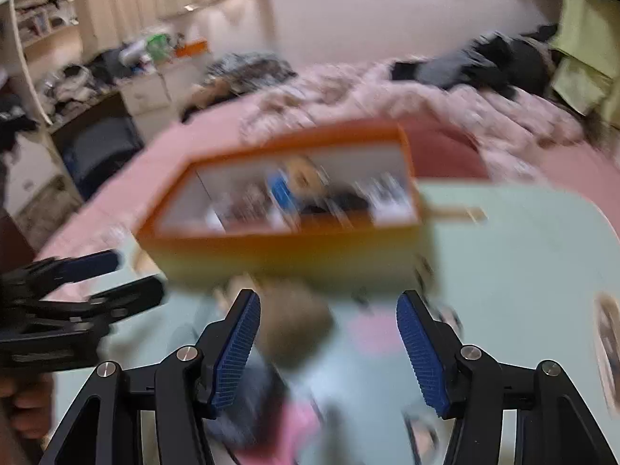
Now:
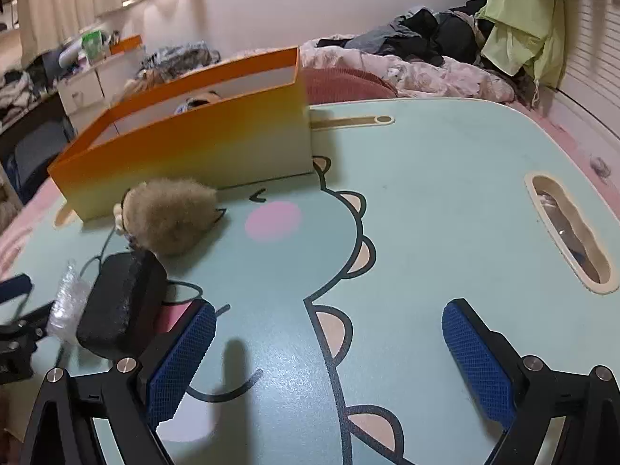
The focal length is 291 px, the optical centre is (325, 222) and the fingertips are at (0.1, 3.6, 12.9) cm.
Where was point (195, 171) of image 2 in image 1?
[301, 272]
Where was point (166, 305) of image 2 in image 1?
[282, 404]
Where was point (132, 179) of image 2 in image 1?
[232, 265]
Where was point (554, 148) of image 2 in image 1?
out of view
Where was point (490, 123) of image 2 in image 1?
[570, 224]
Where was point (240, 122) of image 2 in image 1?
[356, 244]
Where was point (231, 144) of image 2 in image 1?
[342, 257]
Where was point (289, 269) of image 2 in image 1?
[392, 385]
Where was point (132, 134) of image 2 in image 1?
[238, 235]
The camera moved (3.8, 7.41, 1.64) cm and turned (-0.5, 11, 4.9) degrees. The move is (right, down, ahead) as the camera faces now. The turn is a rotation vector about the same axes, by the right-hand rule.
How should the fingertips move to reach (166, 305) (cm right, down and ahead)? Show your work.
Match in image 1: (282, 404)
Lens distortion: too large to triangulate
Depth by eye ≈ 13.3 cm
Right of the camera ≈ -8.4 cm
Down from the camera ≈ 4.4 cm
From the fingertips = (right, down, depth) - fingertips = (-8.4, 4.4, 13.3) - (0.1, 3.6, 12.9) = (-8.5, 0.8, 0.4) cm
Between the fingers? no
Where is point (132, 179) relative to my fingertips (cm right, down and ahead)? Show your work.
Match in image 1: (232, 265)
Lens distortion: too large to triangulate
Depth by eye ≈ 18.7 cm
Right of the camera ≈ -15.0 cm
Down from the camera ≈ -3.3 cm
From the fingertips = (right, down, depth) - fingertips = (-15.0, -3.3, 18.7) - (0.1, 3.6, 12.9) = (-15.1, -6.9, 5.8) cm
Between the fingers? no
